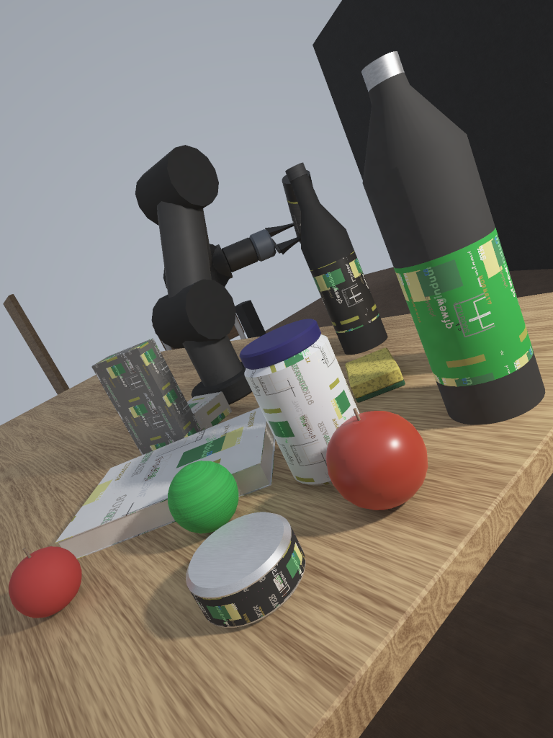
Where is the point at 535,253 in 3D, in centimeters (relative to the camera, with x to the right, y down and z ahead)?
(184.4, -82.3, 343.1)

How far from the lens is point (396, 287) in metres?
4.95

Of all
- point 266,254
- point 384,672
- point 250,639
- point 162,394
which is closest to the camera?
point 384,672

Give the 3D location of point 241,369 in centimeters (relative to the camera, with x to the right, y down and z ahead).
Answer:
(-6.2, 0.1, 85.7)

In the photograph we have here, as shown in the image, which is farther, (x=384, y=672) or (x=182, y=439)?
(x=182, y=439)

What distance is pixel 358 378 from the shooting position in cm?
60.0

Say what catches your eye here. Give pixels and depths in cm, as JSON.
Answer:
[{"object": "jar", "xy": [299, 394], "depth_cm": 41.7}, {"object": "book", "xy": [151, 474], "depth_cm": 58.8}]

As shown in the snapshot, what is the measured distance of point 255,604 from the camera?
0.32 m

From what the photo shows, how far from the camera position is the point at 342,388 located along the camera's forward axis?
43.7 cm

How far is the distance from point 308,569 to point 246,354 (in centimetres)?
18.5

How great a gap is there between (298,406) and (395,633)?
0.636 feet

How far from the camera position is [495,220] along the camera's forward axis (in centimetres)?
363.4

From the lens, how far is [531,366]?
0.42 m

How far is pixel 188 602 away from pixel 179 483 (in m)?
0.10

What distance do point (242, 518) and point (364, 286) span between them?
474 millimetres

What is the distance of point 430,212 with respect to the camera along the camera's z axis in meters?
0.37

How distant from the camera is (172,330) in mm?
813

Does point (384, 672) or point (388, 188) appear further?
point (388, 188)
